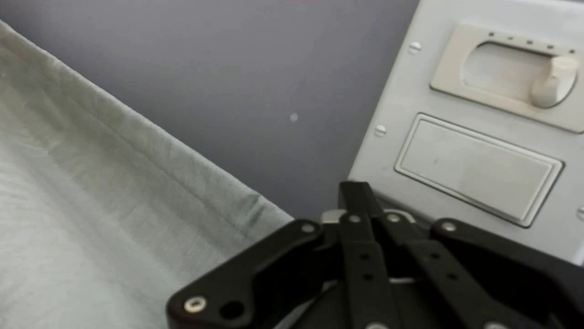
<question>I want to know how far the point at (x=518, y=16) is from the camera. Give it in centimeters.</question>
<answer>14.9cm</answer>
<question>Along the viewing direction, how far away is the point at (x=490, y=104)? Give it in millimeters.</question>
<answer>152mm</answer>
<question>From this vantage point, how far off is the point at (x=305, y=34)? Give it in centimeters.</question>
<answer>20.6cm</answer>
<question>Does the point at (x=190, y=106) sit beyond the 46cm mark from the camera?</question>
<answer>no</answer>
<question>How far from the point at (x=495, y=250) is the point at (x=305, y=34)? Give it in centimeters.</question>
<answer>15.8cm</answer>
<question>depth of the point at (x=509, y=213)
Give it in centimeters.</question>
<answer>14.9cm</answer>
